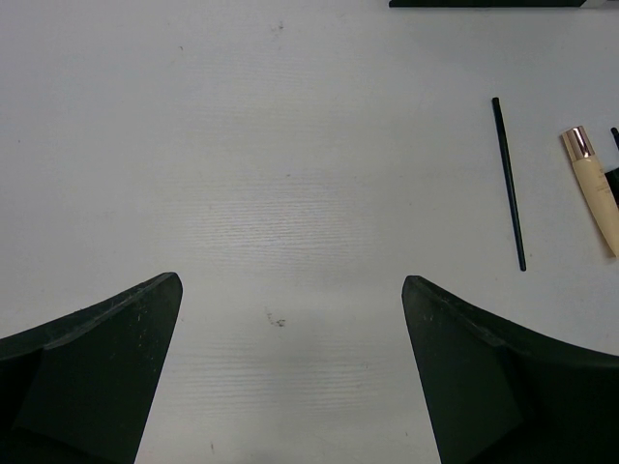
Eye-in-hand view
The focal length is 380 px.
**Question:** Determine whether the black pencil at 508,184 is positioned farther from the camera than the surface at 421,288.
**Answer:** Yes.

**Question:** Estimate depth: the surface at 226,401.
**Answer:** 31.6cm.

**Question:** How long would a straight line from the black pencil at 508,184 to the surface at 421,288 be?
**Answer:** 26.7cm.

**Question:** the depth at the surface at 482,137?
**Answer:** 34.8cm.

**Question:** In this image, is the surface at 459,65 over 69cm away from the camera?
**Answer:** No.

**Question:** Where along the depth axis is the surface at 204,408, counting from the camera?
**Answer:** 31.5cm.

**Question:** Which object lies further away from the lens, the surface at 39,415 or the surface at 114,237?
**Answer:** The surface at 114,237.

